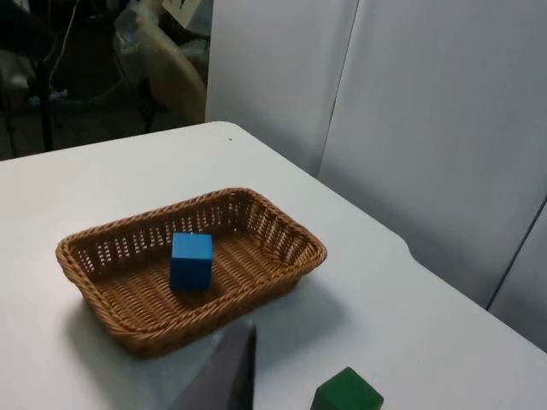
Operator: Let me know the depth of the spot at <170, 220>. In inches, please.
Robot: 27.8in
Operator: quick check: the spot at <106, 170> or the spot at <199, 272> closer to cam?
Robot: the spot at <199, 272>
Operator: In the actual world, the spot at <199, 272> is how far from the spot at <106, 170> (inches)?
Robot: 13.2in
